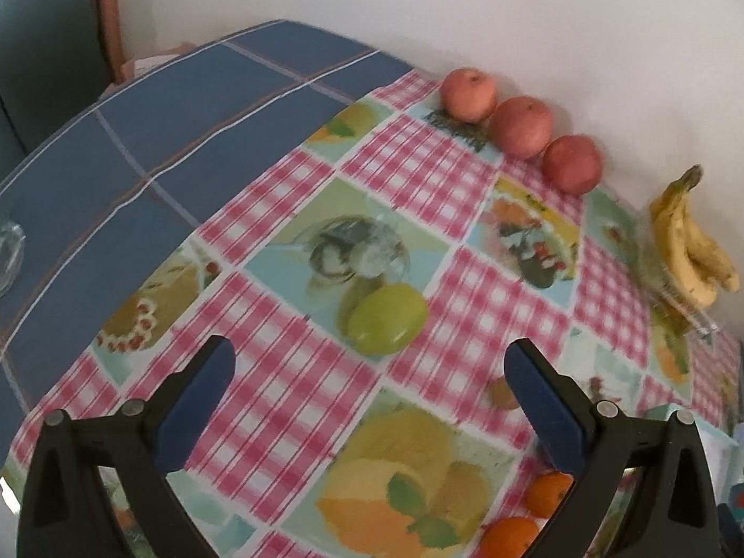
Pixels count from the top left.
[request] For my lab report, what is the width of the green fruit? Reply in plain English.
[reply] 4.9 centimeters, roughly.
